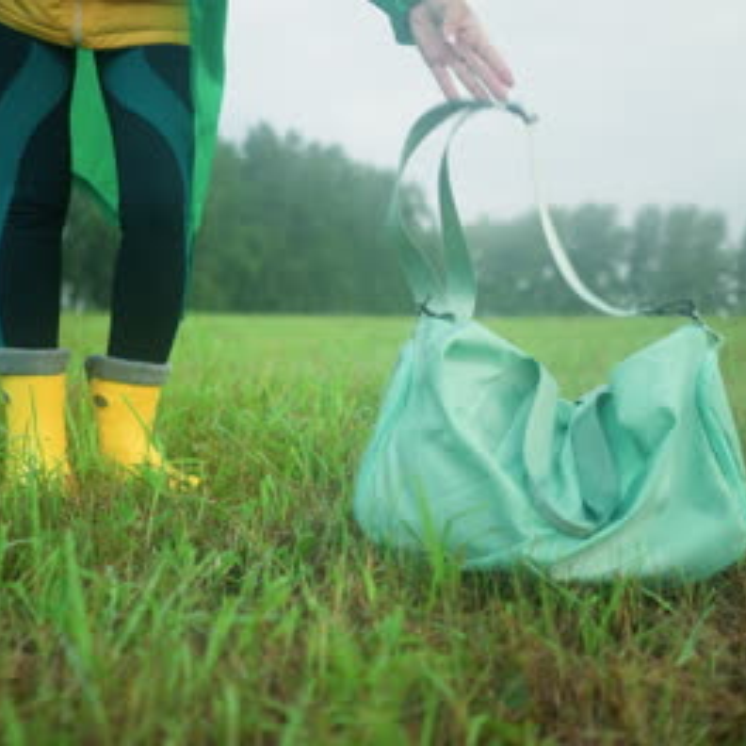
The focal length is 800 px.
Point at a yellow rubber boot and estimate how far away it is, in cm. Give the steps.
Position in the image: (35, 419)
Edges: (29, 351), (40, 481)
Apparent span = √((40 − 29)² + (481 − 351)²) = 130 px
True span ≈ 18.0 cm
Depth = focal length × true span / apparent span = 800 × 18.0 / 130 = 110.8 cm
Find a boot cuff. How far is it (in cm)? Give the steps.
Position in the image: (125, 371)
Edges: (86, 365), (168, 374)
Apparent span = √((168 − 86)² + (374 − 365)²) = 82 px
True span ≈ 11.9 cm
Depth = focal length × true span / apparent span = 800 × 11.9 / 82 = 116.1 cm
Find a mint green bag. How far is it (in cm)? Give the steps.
Position in the image: (546, 447)
Edges: (411, 340), (733, 560)
Apparent span = √((733 − 411)² + (560 − 340)²) = 390 px
True span ≈ 42.9 cm
Depth = focal length × true span / apparent span = 800 × 42.9 / 390 = 88.0 cm
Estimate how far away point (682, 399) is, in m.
0.878
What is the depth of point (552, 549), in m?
0.827
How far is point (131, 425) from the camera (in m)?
1.176
